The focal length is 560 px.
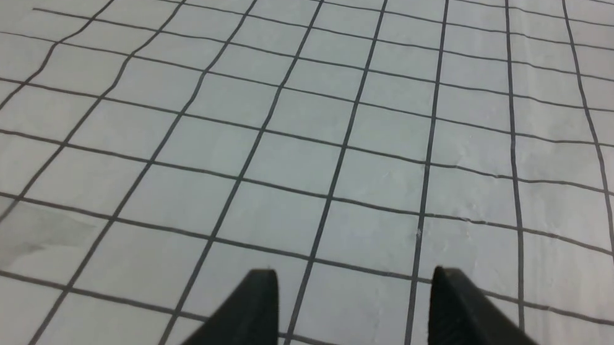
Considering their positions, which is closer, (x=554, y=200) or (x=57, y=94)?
(x=554, y=200)

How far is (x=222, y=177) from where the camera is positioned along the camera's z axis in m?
0.299

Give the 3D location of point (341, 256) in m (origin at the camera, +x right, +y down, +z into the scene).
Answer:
(0.016, 0.040, 0.265)

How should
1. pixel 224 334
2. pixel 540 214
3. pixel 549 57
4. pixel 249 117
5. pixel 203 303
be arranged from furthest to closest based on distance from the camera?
pixel 549 57 → pixel 249 117 → pixel 540 214 → pixel 203 303 → pixel 224 334

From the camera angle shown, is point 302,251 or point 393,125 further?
point 393,125

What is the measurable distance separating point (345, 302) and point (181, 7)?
10.72 inches

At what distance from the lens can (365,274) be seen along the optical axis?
0.849ft

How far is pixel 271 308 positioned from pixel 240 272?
15.5 cm

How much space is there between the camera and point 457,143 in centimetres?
32.6

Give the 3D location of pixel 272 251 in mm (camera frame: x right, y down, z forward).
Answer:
(-16, 37, 266)

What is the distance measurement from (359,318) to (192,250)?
83mm

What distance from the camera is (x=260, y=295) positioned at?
0.101 meters

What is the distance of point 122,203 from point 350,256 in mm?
116

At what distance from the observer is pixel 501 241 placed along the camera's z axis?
27.6 cm

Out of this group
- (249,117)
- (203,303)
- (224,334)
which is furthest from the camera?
(249,117)

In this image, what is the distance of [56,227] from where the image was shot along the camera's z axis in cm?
27.1

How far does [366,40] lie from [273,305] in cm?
32.3

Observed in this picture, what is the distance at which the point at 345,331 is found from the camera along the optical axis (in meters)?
0.238

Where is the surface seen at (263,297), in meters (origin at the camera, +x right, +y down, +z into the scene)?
(-0.008, 0.022, 0.101)

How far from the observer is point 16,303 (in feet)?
0.793

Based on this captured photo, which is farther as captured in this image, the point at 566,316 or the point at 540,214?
the point at 540,214

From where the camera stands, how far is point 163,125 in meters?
0.325

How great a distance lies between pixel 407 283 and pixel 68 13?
0.309 m
